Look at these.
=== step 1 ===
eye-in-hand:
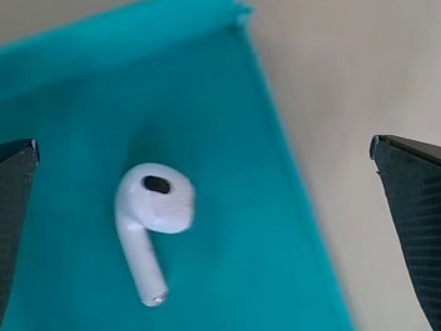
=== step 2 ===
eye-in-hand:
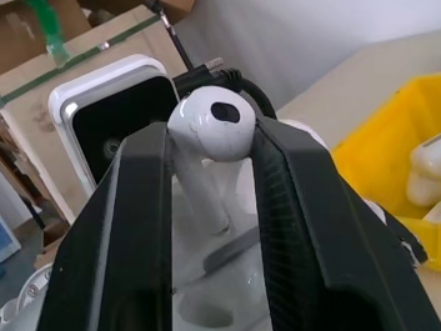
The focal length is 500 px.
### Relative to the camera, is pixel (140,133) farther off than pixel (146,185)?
Yes

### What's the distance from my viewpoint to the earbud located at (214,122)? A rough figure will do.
I'd estimate 4 inches.

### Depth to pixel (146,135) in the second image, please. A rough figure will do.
Close to 4 inches.

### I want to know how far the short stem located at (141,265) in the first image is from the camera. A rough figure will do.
About 6 inches.

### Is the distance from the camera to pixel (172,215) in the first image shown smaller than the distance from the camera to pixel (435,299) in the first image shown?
No

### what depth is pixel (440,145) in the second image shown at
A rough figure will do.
I'd estimate 16 inches.

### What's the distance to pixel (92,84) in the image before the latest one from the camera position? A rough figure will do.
I'd estimate 6 inches.

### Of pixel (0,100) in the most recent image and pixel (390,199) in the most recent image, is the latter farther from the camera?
No

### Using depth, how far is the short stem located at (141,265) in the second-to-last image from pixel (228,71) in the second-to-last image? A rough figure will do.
3 inches or so.

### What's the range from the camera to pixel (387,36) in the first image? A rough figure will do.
7 inches from the camera.

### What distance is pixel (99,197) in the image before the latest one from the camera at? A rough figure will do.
It's 6 inches away.

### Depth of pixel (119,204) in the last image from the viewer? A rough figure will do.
3 inches.

